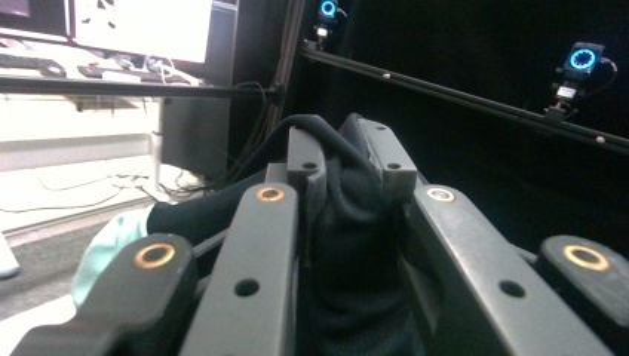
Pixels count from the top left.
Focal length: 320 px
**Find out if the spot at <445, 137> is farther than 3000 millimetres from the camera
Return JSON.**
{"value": false}

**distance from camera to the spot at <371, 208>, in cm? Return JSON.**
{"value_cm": 9.1}

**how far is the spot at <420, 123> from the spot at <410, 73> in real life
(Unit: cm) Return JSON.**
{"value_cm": 20.4}

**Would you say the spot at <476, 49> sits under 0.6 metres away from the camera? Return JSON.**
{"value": false}

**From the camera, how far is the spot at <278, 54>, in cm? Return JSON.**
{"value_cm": 147.2}

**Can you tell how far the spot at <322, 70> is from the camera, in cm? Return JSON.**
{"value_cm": 143.6}

